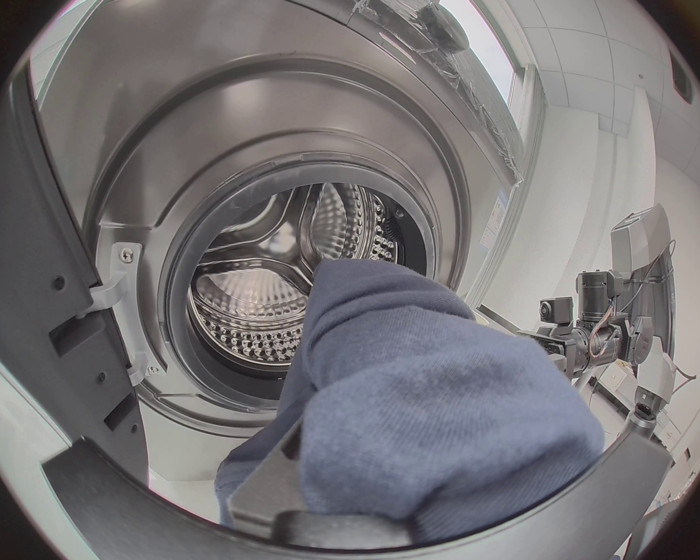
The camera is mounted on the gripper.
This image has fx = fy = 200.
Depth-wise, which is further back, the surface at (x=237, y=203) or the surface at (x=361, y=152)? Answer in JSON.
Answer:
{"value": "surface at (x=361, y=152)"}
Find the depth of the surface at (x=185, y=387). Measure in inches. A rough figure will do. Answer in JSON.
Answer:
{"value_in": 6}
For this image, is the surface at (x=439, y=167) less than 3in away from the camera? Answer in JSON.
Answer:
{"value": false}
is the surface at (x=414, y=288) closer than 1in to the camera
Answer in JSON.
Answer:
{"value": false}
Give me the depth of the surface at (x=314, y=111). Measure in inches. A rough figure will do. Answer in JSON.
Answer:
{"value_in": 5}
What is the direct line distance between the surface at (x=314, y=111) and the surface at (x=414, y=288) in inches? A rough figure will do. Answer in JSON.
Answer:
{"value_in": 6}
